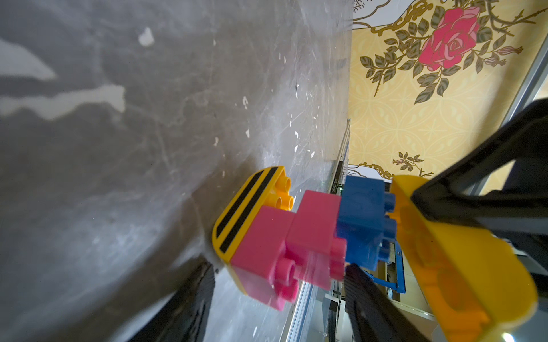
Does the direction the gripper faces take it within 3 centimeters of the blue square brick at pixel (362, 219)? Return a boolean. false
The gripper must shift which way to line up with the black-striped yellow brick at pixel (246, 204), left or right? Left, I think.
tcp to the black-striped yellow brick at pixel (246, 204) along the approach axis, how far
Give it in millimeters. Approximately 20 millimeters.
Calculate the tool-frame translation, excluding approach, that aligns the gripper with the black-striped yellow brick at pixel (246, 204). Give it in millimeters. Move 15 millimeters left and 24 millimeters up.
